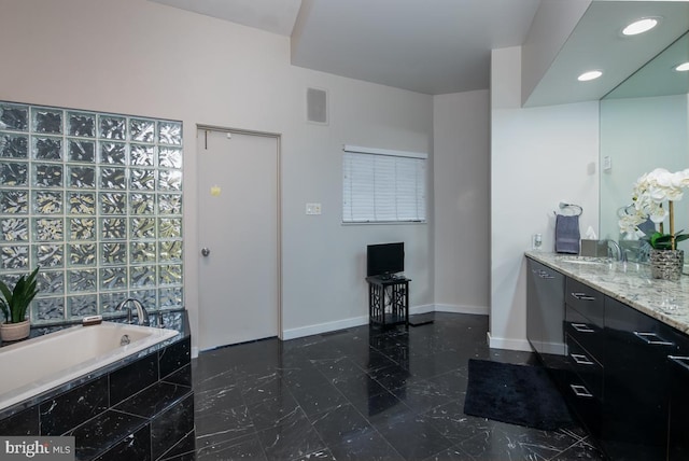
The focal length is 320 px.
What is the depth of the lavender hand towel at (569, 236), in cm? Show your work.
Edges: (568, 215), (566, 254)
Actual size ≈ 33.1 cm
Size in pixels = √((568 − 566)² + (254 − 215)²) = 39 px
Distance from the camera = focal length × actual size / size in pixels = 320 × 33.1 / 39 = 271.6 cm
